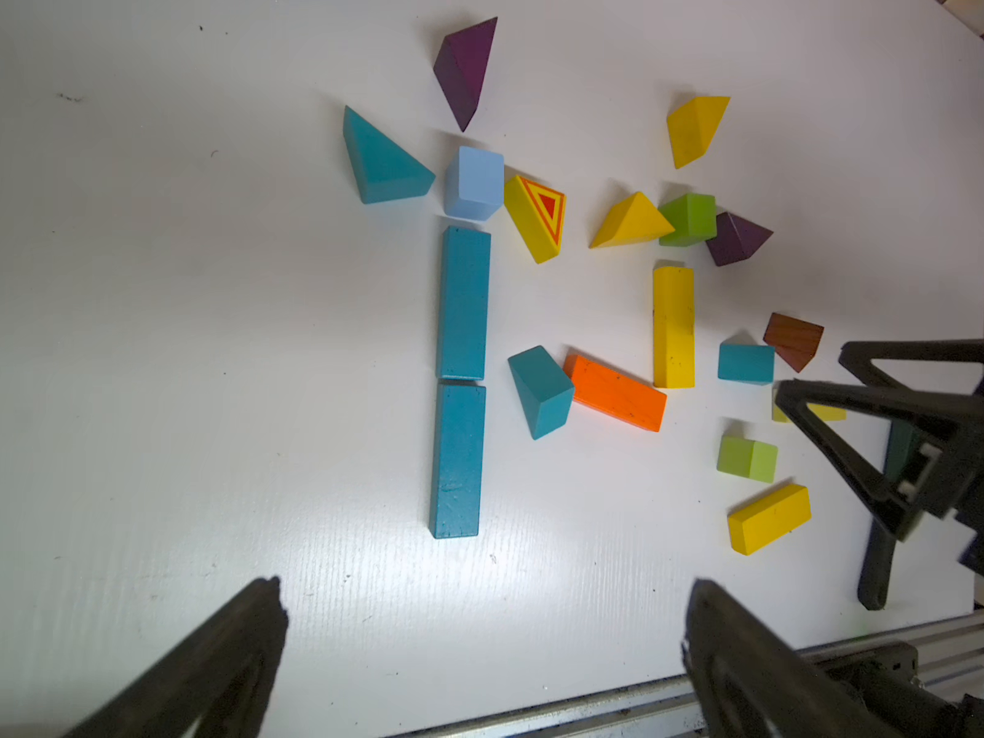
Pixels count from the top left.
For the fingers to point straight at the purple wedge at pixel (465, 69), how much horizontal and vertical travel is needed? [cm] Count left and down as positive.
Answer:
1.1, -12.6
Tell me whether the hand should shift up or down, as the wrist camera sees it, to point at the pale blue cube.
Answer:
up
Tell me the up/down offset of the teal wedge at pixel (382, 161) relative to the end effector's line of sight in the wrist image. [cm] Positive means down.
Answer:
-8.1
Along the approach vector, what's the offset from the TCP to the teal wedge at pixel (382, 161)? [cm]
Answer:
18.9
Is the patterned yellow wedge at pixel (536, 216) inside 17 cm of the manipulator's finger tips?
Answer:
Nope
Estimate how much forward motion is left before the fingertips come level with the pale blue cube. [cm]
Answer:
20.5
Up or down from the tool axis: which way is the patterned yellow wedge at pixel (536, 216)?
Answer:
up
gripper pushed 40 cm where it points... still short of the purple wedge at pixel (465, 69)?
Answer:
Nope
